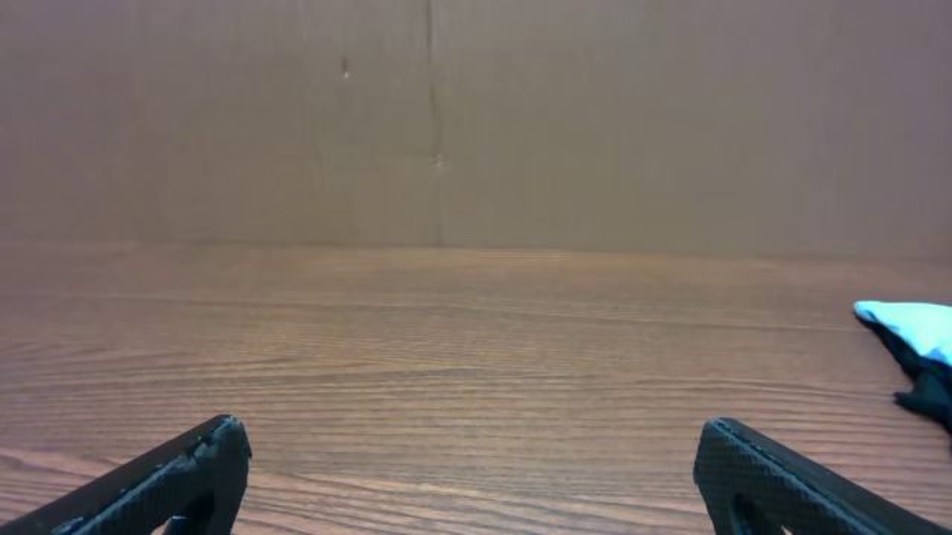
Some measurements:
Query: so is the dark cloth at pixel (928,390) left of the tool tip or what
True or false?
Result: false
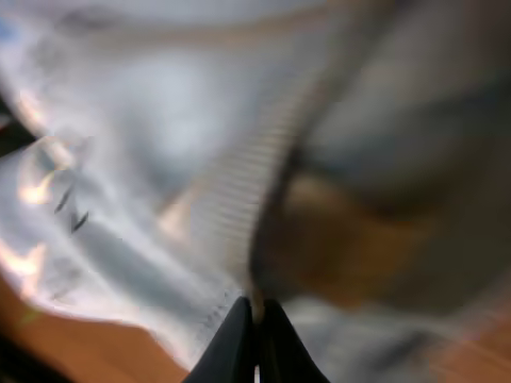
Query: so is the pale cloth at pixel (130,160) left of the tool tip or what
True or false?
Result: true
